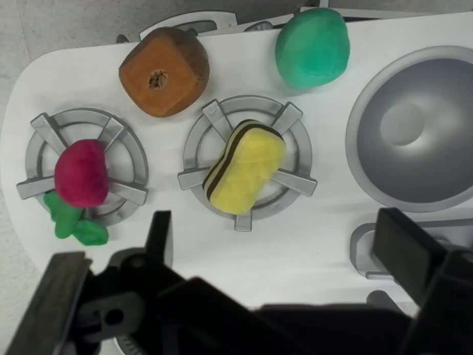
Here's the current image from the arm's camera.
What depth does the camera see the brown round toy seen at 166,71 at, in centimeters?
Approx. 32.9 cm
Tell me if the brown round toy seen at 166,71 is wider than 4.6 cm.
Yes
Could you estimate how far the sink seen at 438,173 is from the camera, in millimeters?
Approx. 394 mm
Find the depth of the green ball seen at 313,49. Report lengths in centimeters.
Approx. 32.1 cm
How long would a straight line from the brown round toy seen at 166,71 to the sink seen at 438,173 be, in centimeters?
Approx. 29.9 cm
